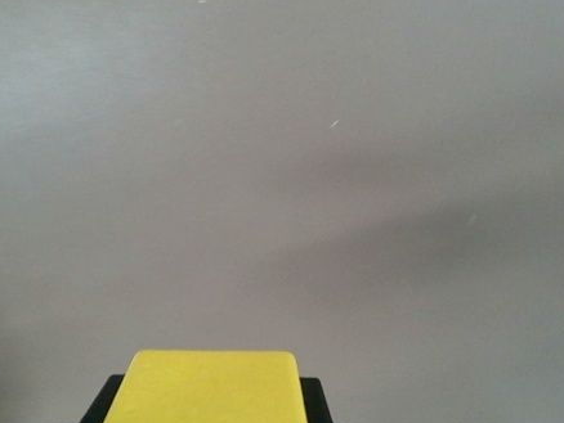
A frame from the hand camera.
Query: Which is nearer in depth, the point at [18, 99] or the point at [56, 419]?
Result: point at [18, 99]
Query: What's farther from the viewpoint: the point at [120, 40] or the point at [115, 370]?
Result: point at [115, 370]
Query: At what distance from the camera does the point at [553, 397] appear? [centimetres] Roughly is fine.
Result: 50
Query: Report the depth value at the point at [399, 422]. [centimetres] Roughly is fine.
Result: 50
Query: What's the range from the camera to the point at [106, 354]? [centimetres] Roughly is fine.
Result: 46
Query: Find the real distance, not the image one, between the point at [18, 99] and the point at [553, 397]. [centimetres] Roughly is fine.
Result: 57
